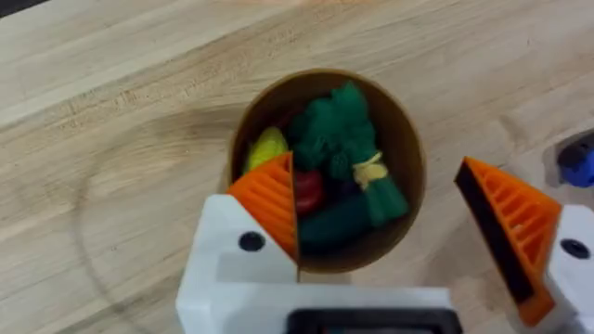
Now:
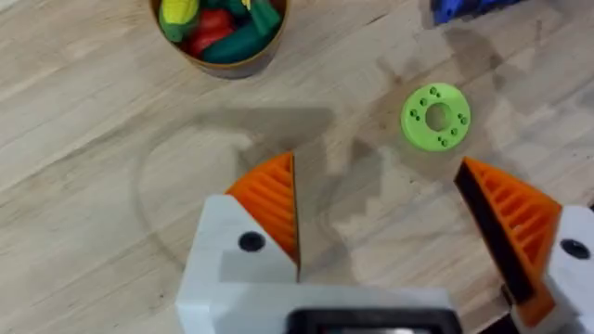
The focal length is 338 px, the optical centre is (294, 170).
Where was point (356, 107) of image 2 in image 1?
[459, 281]
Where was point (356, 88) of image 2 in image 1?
[461, 256]
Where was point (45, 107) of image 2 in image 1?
[46, 260]
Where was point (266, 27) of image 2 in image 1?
[385, 214]
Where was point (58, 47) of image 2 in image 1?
[77, 180]
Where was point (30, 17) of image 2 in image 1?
[44, 137]
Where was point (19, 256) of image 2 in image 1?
out of view
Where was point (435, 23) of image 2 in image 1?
[561, 180]
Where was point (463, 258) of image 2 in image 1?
out of view
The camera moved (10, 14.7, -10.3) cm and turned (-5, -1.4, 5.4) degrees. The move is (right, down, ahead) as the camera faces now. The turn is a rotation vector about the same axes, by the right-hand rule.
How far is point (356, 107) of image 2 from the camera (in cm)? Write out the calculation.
Match in image 1: (459, 281)
Lens distortion: small
Corrected for the turn = (459, 281) rotated by (5, 1.4, -5.4) degrees = (474, 234)
Disparity in y = 234 - 107 = 127 px
Pixels from centre = 234 - 170 = 64 px
Depth = (focal length × move down - pixels from centre × move ahead) / disparity = (338 × 14.7 - 64 × (-10.3)) / 127 = (4968.6 - (-659.2)) / 127 = 5627.8 / 127 = 44.3 cm
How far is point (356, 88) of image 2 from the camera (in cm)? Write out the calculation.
Match in image 1: (461, 256)
Lens distortion: small
Corrected for the turn = (461, 256) rotated by (5, 1.4, -5.4) degrees = (475, 210)
Disparity in y = 210 - 88 = 122 px
Pixels from centre = 210 - 170 = 40 px
Depth = (focal length × move down - pixels from centre × move ahead) / disparity = (338 × 14.7 - 40 × (-10.3)) / 122 = (4968.6 - (-412)) / 122 = 5380.6 / 122 = 44.1 cm
